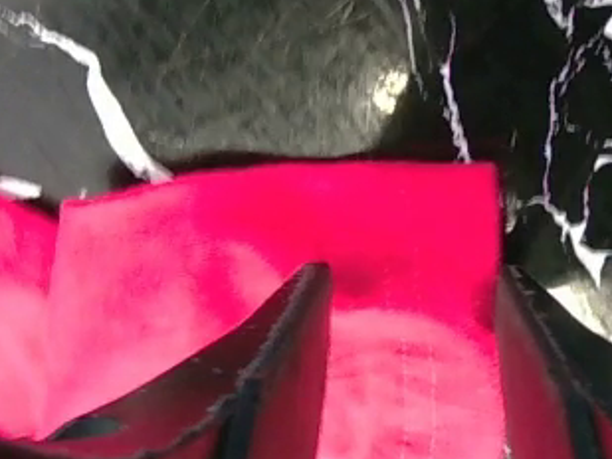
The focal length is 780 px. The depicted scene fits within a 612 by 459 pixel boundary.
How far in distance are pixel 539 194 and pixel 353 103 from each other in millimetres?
38

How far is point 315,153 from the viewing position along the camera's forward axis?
0.149 metres

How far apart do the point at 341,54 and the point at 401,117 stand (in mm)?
15

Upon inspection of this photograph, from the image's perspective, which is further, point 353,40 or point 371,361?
point 371,361

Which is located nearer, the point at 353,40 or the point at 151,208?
the point at 353,40

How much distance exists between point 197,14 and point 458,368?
0.084 meters

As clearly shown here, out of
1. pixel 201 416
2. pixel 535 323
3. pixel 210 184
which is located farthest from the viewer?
pixel 210 184

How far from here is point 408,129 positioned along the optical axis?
139mm

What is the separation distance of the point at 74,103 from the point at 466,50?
0.267 ft

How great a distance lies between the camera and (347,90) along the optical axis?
14.0cm

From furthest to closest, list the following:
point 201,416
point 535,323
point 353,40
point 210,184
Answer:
1. point 210,184
2. point 353,40
3. point 535,323
4. point 201,416

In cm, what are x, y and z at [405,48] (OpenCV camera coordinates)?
(1.7, -3.1, 13.2)

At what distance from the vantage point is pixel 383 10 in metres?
0.130

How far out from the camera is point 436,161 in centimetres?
14.0

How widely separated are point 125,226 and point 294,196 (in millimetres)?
38

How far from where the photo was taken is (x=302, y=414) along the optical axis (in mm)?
117

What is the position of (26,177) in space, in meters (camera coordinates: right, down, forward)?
(-0.060, -0.012, 0.178)

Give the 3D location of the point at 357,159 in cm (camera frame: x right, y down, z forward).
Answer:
(1.0, -1.3, 14.6)

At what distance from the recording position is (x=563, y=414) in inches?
3.16

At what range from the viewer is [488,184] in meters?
0.135

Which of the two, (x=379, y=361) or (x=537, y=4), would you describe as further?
(x=379, y=361)

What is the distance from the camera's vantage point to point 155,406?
3.43 inches

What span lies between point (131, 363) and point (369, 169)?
0.214ft
